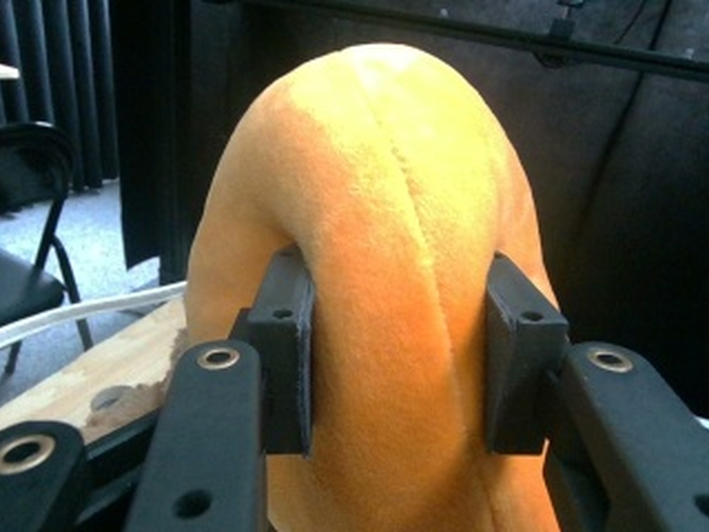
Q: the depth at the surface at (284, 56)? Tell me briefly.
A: Estimated at 1335 mm.
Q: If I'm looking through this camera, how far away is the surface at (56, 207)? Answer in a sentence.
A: The depth is 923 mm.
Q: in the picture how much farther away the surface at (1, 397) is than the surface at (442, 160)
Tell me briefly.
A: About 1096 mm further away.
